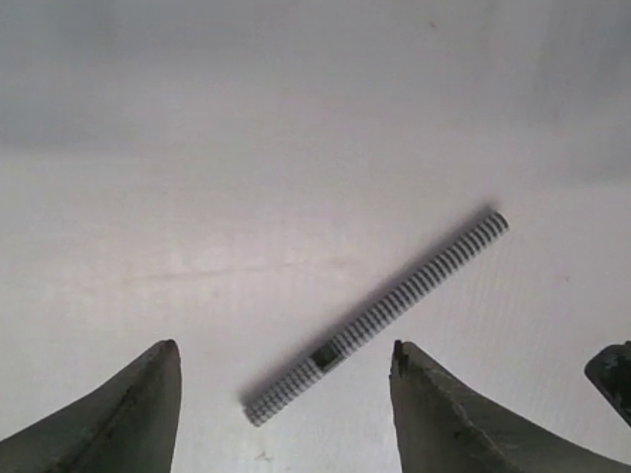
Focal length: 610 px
end effector tip to the black-and-white checked pencil located at [324, 359] distance (centimeters) = 11
